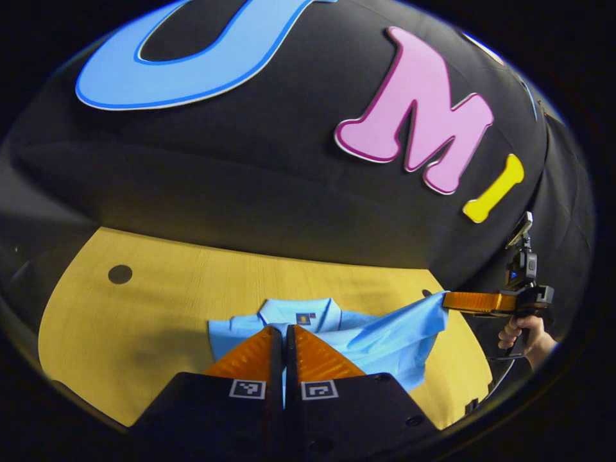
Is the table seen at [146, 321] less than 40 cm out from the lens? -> yes
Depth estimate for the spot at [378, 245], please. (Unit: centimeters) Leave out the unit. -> 49.7
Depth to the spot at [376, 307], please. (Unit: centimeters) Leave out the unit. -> 46.4
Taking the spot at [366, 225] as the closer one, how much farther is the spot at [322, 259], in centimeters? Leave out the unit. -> 9.9
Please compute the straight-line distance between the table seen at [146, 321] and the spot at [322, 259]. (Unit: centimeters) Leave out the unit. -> 42.5
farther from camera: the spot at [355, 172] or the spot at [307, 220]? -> spot at [307, 220]
